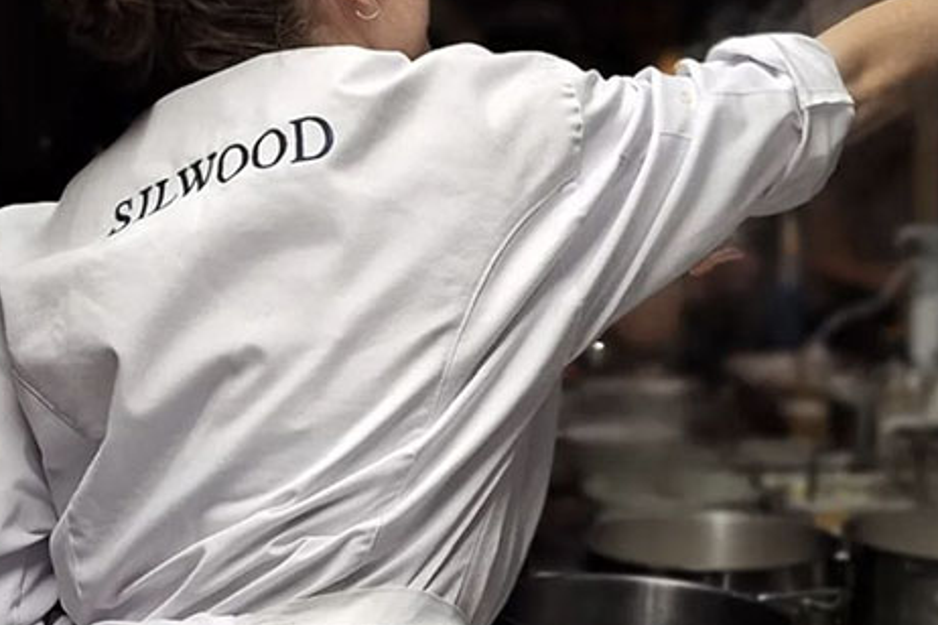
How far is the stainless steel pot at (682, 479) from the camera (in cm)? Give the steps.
Endpoints: (582, 488), (755, 483)
Physical span ≈ 27.5 cm
Span in pixels = sqrt((755 - 582)^2 + (488 - 483)^2) = 173 px
Focal length ≈ 1510 px
Distance = focal length * physical span / span in pixels = 1510 * 27.5 / 173 = 240.0 cm
